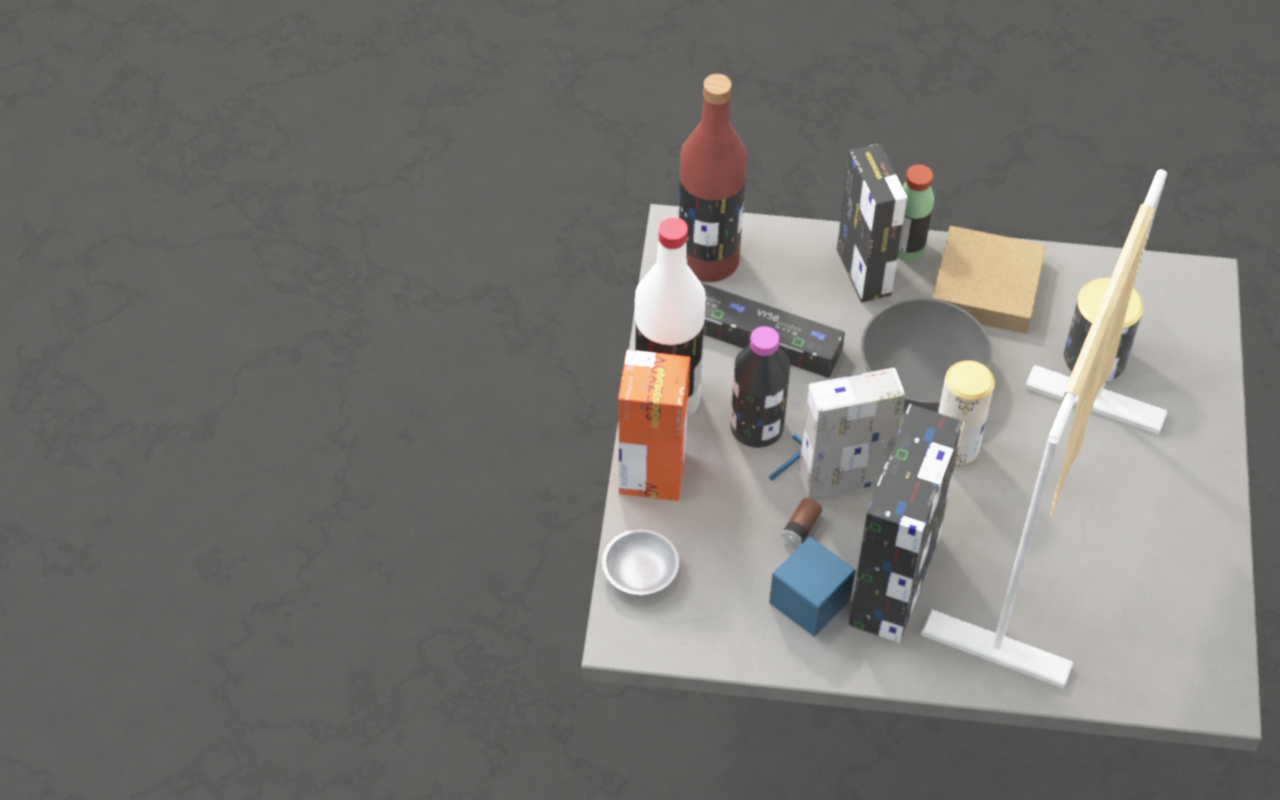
> What's the distance from my viewpoint to the box @ [652, 425]? Use m. Digits only.
2.44
> In this picture, how far from the camera is the hex key @ [789, 461]? Use m. Digits only.
2.58
> For this image, determine the depth of the battery @ [802, 522]. Use m. Digits only.
2.50
> Looking at this photo, what's the depth of the bowl @ [923, 345]? Use m. Digits only.
2.68
> Can you measure the box @ [652, 425] to the battery @ [802, 522]? Use m. Digits only.
0.21
> If you measured from the camera, would the surface at [1113, 296] or the surface at [225, 735] be closer?
surface at [1113, 296]
